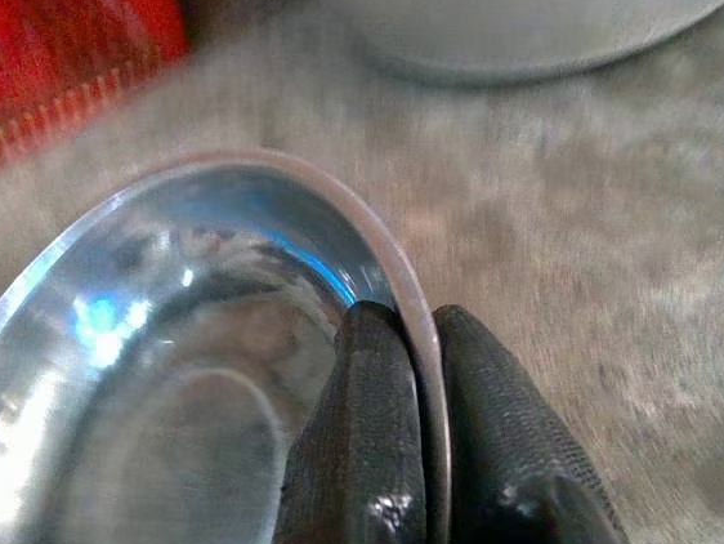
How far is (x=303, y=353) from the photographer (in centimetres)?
13.8

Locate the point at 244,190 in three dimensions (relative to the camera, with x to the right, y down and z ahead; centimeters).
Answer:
(-3.0, -2.1, 13.4)

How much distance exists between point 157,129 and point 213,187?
15.4 cm

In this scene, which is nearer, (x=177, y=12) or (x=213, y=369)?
(x=213, y=369)

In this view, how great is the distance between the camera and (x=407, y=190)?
188 millimetres

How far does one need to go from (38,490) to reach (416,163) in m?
0.16

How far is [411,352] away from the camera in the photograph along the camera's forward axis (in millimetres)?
77

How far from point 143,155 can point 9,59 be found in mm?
89

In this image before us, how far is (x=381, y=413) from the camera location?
0.208ft

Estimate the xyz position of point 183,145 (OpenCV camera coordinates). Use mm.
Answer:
(-85, -61, 251)

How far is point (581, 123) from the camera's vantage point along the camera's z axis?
0.595 ft

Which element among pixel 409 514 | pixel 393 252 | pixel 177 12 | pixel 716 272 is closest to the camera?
pixel 409 514

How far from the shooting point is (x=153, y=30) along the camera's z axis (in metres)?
0.28

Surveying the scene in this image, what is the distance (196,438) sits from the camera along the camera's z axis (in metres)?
0.14

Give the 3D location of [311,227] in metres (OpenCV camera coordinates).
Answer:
(-0.012, -0.011, 0.129)

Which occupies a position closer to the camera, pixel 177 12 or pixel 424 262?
pixel 424 262

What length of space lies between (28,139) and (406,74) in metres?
0.22

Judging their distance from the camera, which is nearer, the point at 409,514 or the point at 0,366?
the point at 409,514

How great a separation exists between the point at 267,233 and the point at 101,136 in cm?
19.1

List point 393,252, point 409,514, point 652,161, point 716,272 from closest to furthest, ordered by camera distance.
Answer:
point 409,514 → point 393,252 → point 716,272 → point 652,161

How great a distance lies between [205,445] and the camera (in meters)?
0.14

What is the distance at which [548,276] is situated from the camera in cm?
15.1

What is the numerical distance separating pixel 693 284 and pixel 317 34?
216 mm
